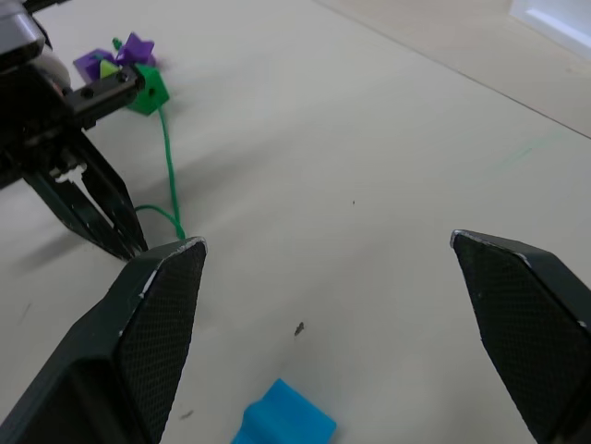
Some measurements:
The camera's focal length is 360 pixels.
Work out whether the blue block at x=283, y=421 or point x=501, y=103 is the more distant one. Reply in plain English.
Ranking the blue block at x=283, y=421 and point x=501, y=103 by depth, the farther comes out as point x=501, y=103.
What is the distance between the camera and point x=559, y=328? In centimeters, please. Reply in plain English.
Point x=559, y=328 sits 6.2 cm from the camera.
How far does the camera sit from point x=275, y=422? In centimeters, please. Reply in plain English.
Seen from the camera, point x=275, y=422 lies at a depth of 13.6 cm.
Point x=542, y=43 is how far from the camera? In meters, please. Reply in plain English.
The distance between the lens and point x=542, y=43 is 0.330 m.
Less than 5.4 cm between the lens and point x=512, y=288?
Nope.
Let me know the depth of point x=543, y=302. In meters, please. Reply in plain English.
The estimated depth of point x=543, y=302 from the camera is 0.065 m.
